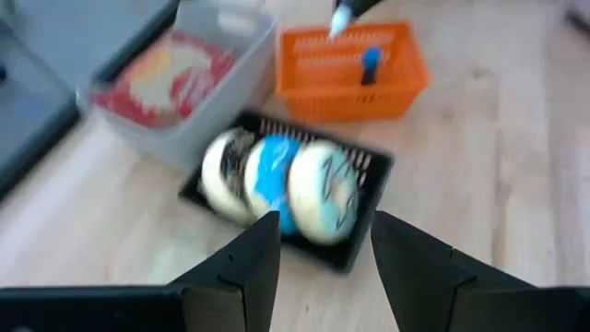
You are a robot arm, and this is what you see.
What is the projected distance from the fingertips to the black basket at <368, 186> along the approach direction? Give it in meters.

0.152 m or so.

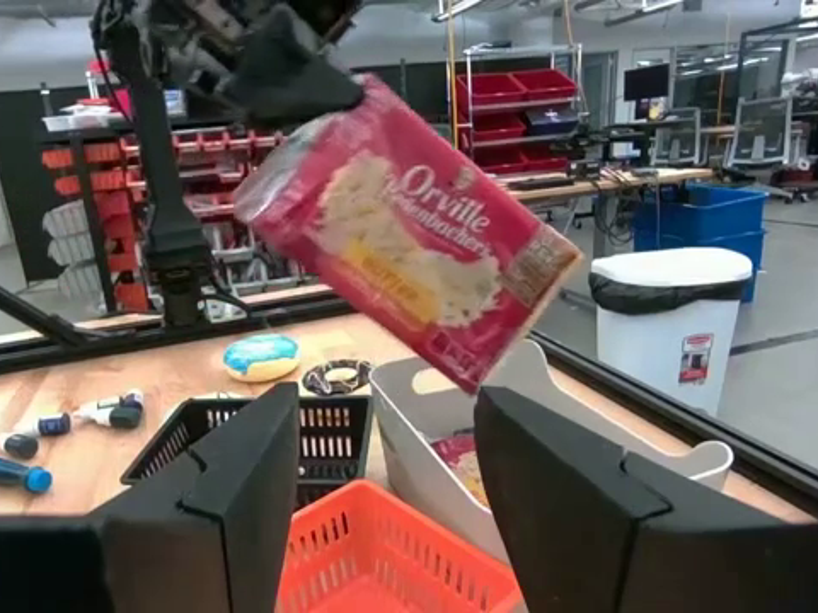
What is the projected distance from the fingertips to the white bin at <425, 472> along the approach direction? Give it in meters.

0.159 m or so.

